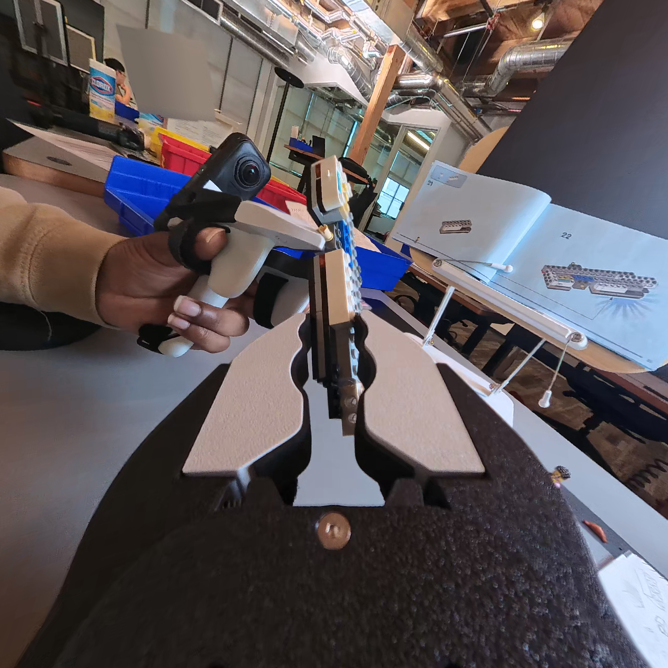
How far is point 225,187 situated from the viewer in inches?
9.49

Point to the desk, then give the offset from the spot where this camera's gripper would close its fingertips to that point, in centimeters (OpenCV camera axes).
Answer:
(72, 415), offset (-17.5, 6.3, 4.4)

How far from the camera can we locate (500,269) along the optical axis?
1.241 feet

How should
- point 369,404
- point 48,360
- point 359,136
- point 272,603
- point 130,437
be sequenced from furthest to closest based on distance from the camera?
point 359,136 > point 48,360 > point 130,437 > point 369,404 > point 272,603

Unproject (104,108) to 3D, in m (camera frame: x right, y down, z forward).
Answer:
(-0.989, -0.972, 1.206)

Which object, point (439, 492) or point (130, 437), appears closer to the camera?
point (439, 492)

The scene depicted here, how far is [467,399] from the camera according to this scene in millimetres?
81

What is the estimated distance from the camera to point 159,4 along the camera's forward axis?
4773 mm

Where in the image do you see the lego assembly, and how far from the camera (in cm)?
(334,289), 13.5 cm

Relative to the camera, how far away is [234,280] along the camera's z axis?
0.164m

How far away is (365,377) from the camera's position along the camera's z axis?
0.330 ft

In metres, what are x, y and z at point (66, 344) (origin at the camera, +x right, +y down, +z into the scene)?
(-0.222, 0.008, 0.232)

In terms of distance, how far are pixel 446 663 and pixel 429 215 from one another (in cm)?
48.4

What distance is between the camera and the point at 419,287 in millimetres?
2068

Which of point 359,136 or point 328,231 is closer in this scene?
point 328,231

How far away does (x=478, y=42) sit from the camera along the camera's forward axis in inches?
138.53

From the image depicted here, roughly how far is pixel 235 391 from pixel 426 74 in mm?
5039

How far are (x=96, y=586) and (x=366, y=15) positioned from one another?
15.265ft

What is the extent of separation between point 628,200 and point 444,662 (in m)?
0.479
